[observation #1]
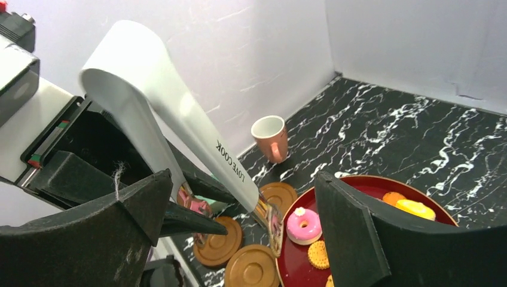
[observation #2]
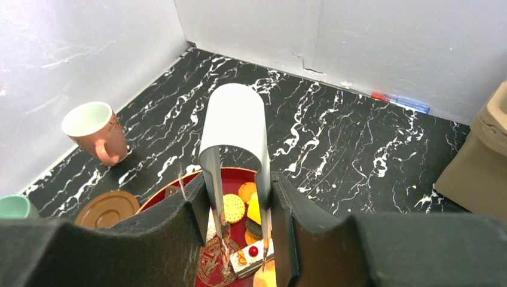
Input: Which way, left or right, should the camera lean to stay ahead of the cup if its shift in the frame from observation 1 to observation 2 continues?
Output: left
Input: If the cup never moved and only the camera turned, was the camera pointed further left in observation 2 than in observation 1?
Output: no
